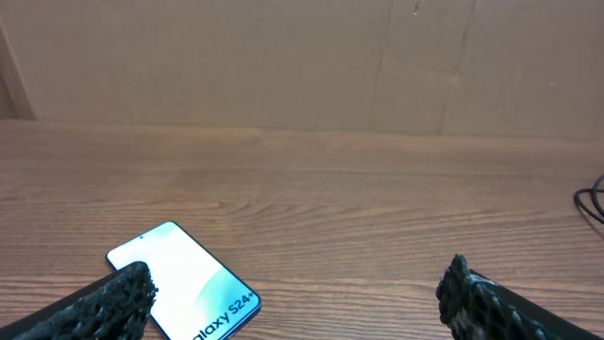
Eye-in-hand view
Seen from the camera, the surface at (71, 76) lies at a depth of 56.3 cm.
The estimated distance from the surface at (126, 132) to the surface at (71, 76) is 14.6 cm.
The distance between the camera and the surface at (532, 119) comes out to 62.5 cm.
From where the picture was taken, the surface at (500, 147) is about 58.3 cm away.
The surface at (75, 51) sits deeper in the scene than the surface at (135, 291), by 45.5 cm.
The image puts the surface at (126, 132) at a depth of 56.7 cm.
